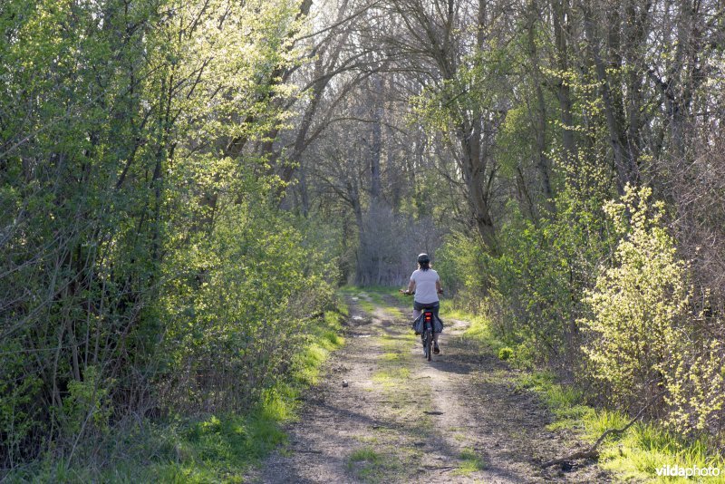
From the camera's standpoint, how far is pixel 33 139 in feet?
22.5

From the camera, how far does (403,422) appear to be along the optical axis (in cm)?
917

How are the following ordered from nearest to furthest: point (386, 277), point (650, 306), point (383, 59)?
point (650, 306) < point (383, 59) < point (386, 277)

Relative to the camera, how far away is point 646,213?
35.4 ft

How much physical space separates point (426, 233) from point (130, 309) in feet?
151

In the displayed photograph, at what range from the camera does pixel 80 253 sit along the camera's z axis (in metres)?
7.59

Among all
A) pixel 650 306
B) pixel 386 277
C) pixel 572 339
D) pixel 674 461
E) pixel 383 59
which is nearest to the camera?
pixel 674 461

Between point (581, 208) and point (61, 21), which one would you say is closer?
point (61, 21)

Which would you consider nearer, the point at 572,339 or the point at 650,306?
the point at 650,306

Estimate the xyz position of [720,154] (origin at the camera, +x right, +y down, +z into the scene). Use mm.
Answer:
(3609, -881, 7410)

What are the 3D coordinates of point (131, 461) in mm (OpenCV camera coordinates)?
(-2059, 1962, 6570)

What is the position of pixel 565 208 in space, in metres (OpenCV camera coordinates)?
(3.22, -0.52, 11.64)

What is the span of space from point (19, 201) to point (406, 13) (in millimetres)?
15936

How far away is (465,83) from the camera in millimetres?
17688

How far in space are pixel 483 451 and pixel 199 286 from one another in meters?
3.74

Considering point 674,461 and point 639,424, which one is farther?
point 639,424

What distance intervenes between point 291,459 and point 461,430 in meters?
2.24

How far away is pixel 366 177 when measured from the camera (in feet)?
187

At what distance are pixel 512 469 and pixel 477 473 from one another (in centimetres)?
38

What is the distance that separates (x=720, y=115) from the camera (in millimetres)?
8078

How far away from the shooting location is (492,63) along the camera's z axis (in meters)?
17.0

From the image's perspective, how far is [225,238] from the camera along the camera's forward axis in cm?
920

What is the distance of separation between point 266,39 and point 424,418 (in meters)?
5.91
